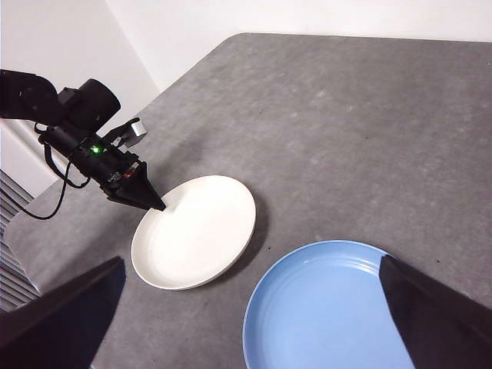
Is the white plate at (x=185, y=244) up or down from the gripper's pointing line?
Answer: Down.
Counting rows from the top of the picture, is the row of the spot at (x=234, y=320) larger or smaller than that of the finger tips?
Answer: Larger.
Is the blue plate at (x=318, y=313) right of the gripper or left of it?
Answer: Right.
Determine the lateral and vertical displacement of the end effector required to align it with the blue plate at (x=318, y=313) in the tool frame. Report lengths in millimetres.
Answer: Right by 74 millimetres / down by 204 millimetres.
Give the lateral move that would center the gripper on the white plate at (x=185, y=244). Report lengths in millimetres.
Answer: Left by 100 millimetres.
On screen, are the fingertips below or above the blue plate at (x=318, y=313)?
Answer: Above.
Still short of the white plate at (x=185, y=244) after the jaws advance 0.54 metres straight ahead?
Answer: No.
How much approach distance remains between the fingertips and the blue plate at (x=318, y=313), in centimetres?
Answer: 20.5 centimetres.
